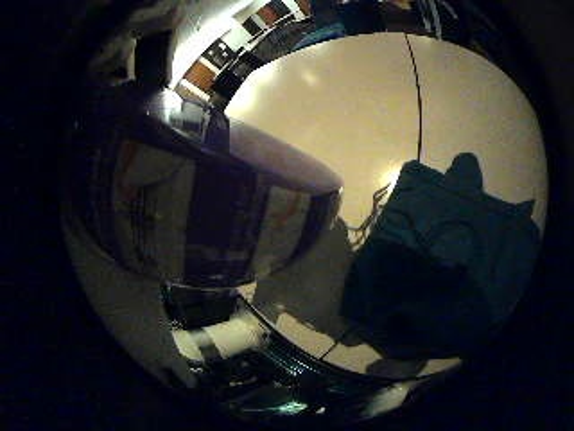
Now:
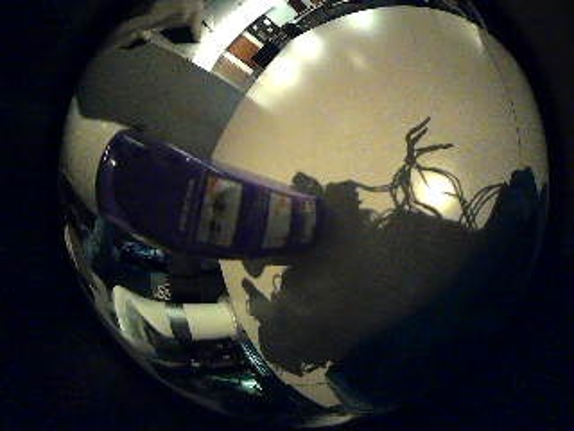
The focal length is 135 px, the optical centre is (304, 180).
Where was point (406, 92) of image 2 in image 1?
[344, 129]
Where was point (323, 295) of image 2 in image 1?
[320, 258]
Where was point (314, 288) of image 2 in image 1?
[314, 256]
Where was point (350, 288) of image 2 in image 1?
[333, 246]
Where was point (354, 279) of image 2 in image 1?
[334, 240]
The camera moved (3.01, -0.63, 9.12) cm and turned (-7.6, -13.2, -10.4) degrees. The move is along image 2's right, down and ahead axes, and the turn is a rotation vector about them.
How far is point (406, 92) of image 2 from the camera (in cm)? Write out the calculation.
In image 1: (344, 129)
Lens distortion: too large to triangulate
Depth by eye ~ 11.2 cm
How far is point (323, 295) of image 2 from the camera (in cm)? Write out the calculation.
In image 1: (320, 258)
Lens distortion: too large to triangulate
Depth by eye ~ 9.7 cm
